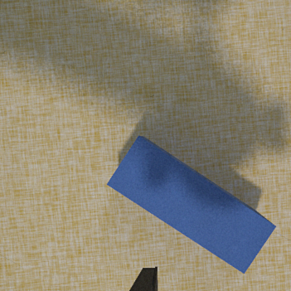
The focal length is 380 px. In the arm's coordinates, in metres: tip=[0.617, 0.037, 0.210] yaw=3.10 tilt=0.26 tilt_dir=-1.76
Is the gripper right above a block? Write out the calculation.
Block: at (192, 204)
Going straight down, the gripper lands at: (210, 217)
Gap right in the picture ≈ -0.013 m
Gap up in the picture ≈ 0.009 m
Picture right, in the arm's axes = (cos(yaw), sin(yaw)) = (cos(3.10), sin(3.10)) = (-0.999, 0.042)
Picture up, in the arm's axes = (-sin(yaw), cos(yaw)) = (-0.042, -0.999)
Move = gap right × picture right + gap up × picture up = -0.013 × (-0.999, 0.042) + 0.009 × (-0.042, -0.999) = (0.013, -0.010) m
Goal = tip + move = (0.617, 0.037) + (0.013, -0.010) = (0.630, 0.027) m
Length of the move = √(0.013² + (-0.010)²) = 0.016 m
Lined up (within 0.02 m)? 0.016 < 0.02, so yes
